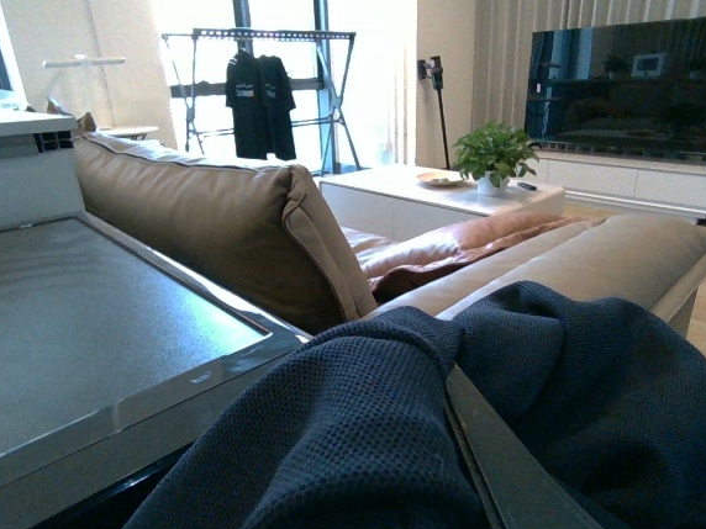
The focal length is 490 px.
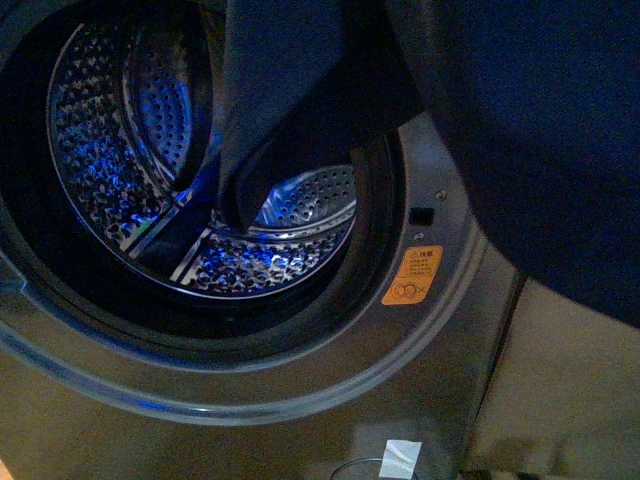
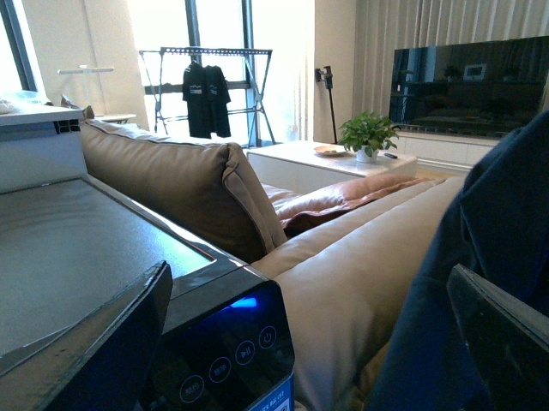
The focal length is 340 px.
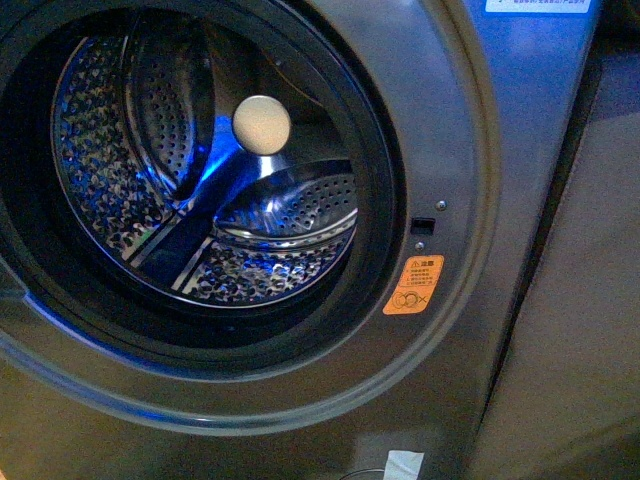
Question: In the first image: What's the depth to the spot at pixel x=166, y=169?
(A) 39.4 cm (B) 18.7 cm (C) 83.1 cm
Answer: C

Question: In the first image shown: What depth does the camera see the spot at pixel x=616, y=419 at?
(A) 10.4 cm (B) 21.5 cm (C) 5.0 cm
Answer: A

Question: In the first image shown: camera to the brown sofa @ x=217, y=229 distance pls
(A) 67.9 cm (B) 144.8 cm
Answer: A

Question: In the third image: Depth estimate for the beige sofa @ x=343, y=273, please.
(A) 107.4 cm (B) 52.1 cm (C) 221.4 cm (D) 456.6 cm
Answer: B

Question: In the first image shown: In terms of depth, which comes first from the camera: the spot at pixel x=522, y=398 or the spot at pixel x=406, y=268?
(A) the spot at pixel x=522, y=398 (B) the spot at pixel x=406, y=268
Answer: A

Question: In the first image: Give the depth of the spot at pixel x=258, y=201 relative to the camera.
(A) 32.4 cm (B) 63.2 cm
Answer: B

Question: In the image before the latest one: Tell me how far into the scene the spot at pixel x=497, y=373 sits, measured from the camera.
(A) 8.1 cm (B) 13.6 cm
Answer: A

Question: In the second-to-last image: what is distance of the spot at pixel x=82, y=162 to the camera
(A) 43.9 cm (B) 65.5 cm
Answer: B

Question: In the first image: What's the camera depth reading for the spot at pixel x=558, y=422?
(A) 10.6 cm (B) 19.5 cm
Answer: A

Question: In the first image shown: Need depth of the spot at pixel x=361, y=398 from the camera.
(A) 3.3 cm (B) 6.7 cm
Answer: B

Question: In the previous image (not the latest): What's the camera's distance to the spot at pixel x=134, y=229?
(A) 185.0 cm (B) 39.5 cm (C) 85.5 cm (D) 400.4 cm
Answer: B

